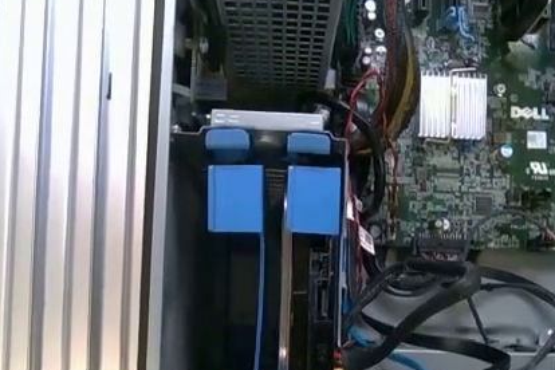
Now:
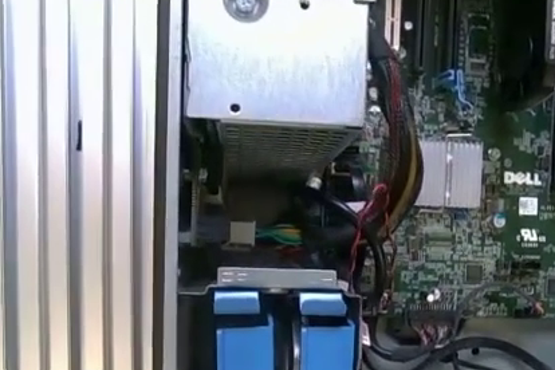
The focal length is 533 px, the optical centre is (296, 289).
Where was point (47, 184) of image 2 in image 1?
[79, 123]
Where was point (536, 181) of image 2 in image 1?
[544, 116]
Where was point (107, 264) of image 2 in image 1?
[130, 197]
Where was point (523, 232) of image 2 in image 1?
[532, 165]
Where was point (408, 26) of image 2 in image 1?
out of view
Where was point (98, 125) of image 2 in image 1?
[126, 71]
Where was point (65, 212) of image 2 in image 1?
[93, 148]
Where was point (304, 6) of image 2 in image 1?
out of view
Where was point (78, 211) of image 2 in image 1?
[105, 147]
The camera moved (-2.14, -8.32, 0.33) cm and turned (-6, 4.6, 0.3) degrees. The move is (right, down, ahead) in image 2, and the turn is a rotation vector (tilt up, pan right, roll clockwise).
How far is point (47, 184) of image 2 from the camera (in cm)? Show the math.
Match in image 1: (79, 123)
Lens distortion: small
Corrected for the turn = (79, 123) rotated by (6, -4.6, -0.3) degrees = (16, 53)
Shift in y = 53 − 184 = -131 px
Pixels from centre = 53 − 289 = -236 px
Depth = (focal length × move down − pixels from centre × move ahead) / shift = (533 × (-8.32) − (-236) × 0.33) / (-131) = (-4434.56 − (-77.88)) / (-131) = -4356.68 / (-131) = 33.3 cm
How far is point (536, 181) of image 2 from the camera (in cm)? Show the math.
Match in image 1: (544, 116)
Lens distortion: small
Corrected for the turn = (544, 116) rotated by (6, -4.6, -0.3) degrees = (501, 58)
Shift in y = 58 − 181 = -123 px
Pixels from centre = 58 − 289 = -231 px
Depth = (focal length × move down − pixels from centre × move ahead) / shift = (533 × (-8.32) − (-231) × 0.33) / (-123) = (-4434.56 − (-76.23)) / (-123) = -4358.33 / (-123) = 35.4 cm
